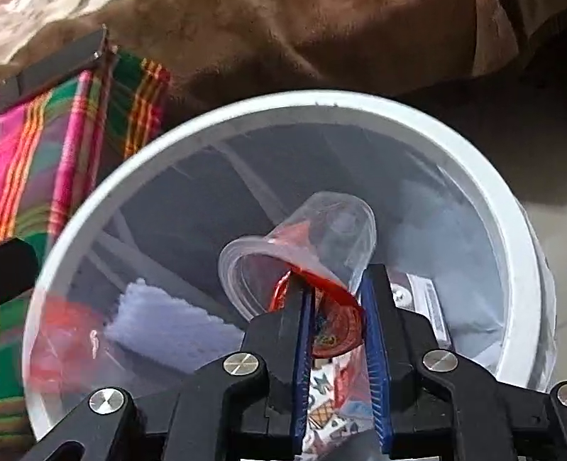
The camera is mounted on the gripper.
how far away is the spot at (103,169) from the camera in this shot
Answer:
13.3 inches
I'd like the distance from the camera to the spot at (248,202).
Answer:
11.4 inches
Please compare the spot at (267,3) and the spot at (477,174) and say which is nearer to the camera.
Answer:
The spot at (477,174)
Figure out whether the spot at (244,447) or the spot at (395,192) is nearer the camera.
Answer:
The spot at (244,447)
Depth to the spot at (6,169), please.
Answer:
12.5 inches
